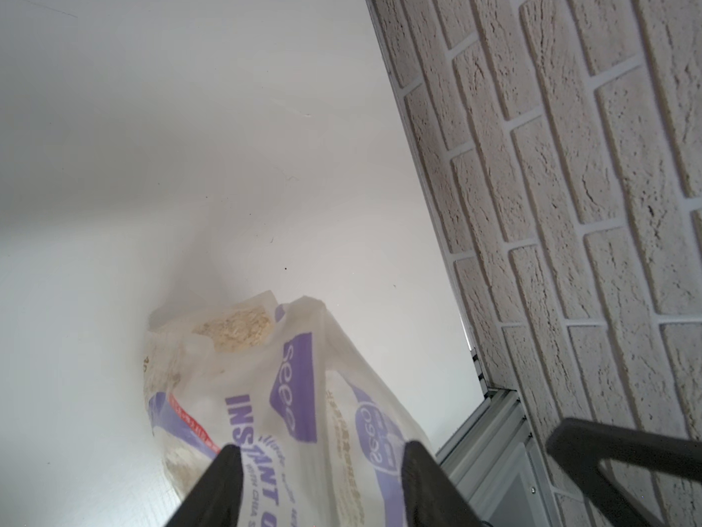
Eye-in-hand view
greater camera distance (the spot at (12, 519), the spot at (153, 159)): the spot at (153, 159)
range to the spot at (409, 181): 46.6 cm
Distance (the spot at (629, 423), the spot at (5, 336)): 64.6 cm
